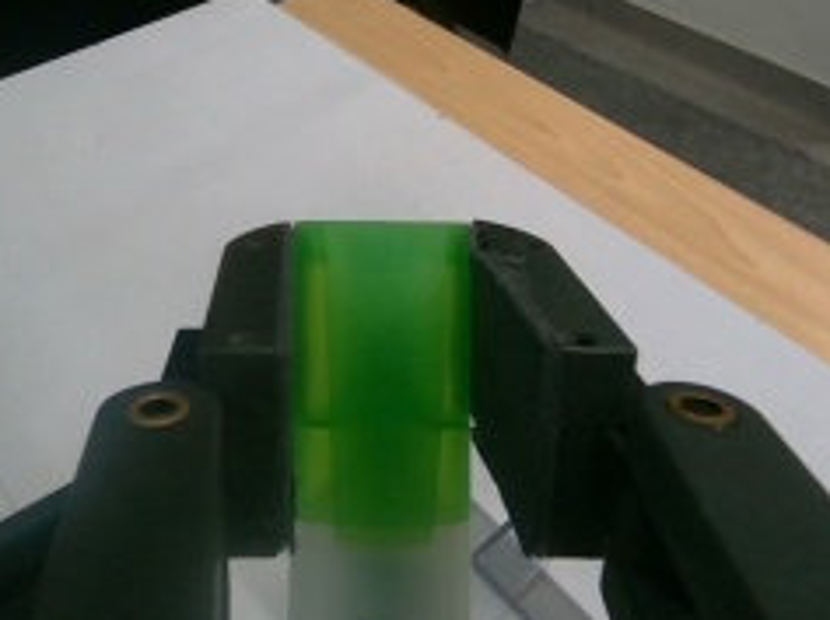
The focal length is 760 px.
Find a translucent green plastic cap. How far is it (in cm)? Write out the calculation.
Pixel: (379, 271)
Edge pixels: (381, 225), (381, 541)
Size in pixels = 541 - 225 = 316 px
Physical size ≈ 3.5 cm
Depth = focal length · physical size / size in pixels = 760 · 3.5 / 316 = 8.4 cm
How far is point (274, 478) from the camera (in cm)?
7.4
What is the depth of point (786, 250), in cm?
39.4
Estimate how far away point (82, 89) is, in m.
0.464
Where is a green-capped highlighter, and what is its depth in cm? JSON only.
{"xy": [379, 579], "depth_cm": 7.9}
